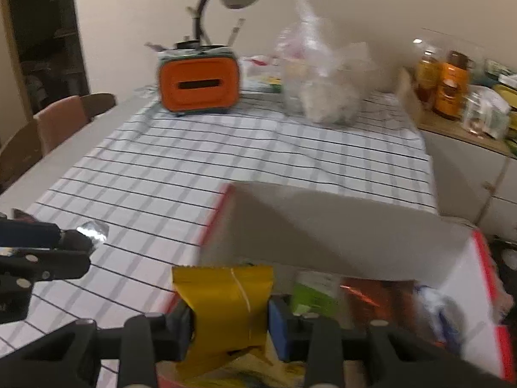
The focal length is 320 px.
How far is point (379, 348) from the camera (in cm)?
7.2
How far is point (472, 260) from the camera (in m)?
0.259
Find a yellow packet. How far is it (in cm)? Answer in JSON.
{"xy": [228, 299], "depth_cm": 13.0}
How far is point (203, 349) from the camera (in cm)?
12.8
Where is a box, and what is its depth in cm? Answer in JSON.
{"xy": [290, 228], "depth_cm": 34.5}
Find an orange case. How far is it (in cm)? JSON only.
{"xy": [200, 82], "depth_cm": 65.8}
